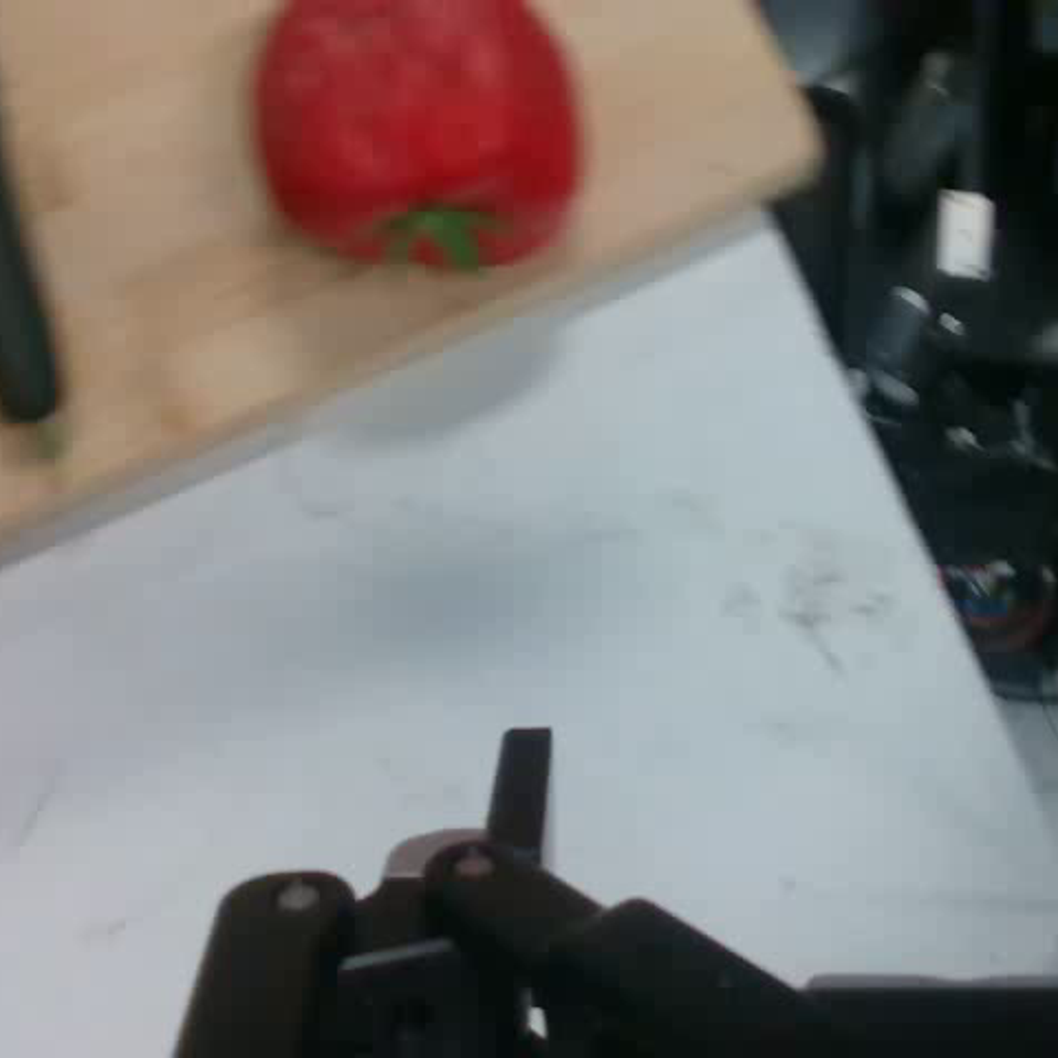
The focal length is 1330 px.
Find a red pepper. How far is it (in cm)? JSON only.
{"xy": [417, 124], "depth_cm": 31.6}
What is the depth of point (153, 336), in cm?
35.6
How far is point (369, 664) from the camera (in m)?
0.351
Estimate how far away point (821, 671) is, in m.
0.356
